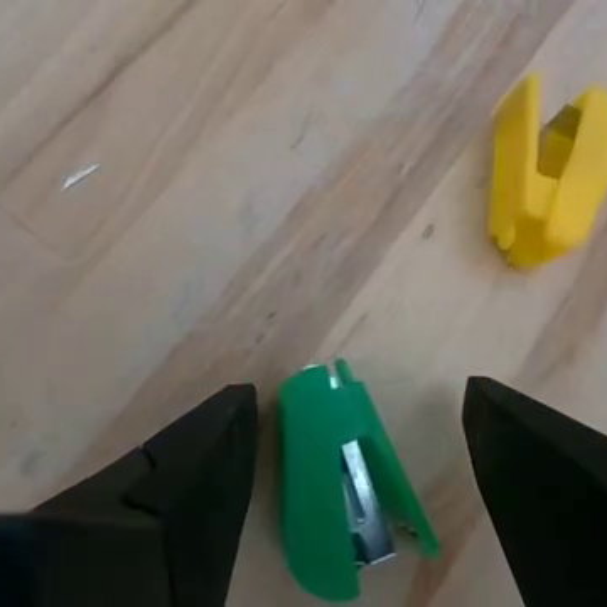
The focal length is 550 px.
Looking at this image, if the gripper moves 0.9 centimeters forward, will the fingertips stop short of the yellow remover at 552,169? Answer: Yes
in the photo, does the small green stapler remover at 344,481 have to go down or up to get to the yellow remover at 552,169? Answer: Up
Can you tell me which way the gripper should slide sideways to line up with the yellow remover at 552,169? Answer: Right
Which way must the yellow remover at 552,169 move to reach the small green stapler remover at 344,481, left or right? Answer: Left
